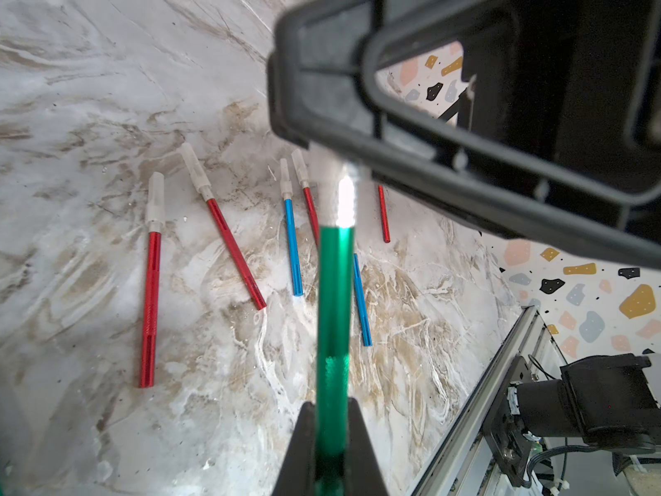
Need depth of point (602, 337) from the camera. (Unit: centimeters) 57.9
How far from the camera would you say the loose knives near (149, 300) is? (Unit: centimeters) 17.1
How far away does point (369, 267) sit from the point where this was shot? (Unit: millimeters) 332
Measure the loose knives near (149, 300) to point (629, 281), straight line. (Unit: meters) 0.773
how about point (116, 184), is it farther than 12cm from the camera yes
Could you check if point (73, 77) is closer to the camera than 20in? yes
